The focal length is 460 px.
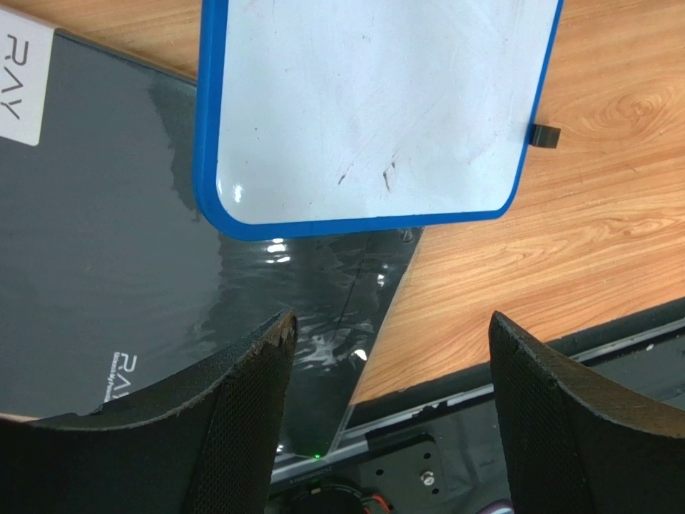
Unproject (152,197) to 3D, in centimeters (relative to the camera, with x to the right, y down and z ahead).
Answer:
(-10.7, -3.4, 27.5)

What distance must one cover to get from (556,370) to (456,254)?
0.774 feet

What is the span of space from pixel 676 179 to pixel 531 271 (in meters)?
0.133

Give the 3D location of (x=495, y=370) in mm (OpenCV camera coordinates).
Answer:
(45, 33, 131)

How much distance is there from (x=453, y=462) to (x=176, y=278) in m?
0.265

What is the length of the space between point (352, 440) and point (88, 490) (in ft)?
1.084

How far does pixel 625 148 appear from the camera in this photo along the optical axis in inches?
12.28

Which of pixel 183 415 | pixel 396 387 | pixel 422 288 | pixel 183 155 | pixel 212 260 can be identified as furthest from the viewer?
pixel 396 387

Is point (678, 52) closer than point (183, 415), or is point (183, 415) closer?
point (183, 415)

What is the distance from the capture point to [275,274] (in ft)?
0.988

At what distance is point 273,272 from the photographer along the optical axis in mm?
301

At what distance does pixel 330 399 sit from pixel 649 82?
0.317 meters

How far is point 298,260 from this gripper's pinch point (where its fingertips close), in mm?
159

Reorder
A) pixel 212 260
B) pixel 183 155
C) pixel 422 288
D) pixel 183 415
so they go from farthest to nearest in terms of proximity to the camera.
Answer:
pixel 422 288, pixel 212 260, pixel 183 155, pixel 183 415

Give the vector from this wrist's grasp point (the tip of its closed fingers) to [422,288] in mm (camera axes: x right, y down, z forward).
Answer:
(41, 2, 180)

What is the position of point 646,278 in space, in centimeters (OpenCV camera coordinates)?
(24.8, 1.7, 35.1)

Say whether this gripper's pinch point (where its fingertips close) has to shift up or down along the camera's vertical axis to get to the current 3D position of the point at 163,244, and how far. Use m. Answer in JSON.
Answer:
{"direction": "up", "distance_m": 0.028}

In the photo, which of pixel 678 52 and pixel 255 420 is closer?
pixel 255 420

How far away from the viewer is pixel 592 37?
0.284 meters

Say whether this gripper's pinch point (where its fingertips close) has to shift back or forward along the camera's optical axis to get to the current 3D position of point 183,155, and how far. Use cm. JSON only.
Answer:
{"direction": "forward", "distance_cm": 12.1}

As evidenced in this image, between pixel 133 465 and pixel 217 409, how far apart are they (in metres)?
0.026

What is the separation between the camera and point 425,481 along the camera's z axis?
14.96 inches

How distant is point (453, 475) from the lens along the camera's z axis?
0.382 m

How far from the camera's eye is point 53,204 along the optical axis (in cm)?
27.0

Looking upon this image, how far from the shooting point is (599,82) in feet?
0.965

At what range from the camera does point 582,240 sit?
13.08 inches

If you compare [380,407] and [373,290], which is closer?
[373,290]
